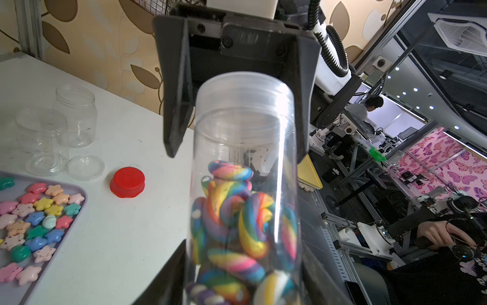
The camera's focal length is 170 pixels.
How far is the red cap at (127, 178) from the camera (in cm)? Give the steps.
Physical size ≈ 6.9 cm
Endpoints: (127, 167), (127, 197)
Size in the image = 197 - 167 = 30 px
Depth = focal length · physical size / size in the image = 170 · 6.9 / 30 = 39.1 cm
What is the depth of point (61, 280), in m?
0.27
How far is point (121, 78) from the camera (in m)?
0.65
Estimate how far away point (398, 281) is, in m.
0.74
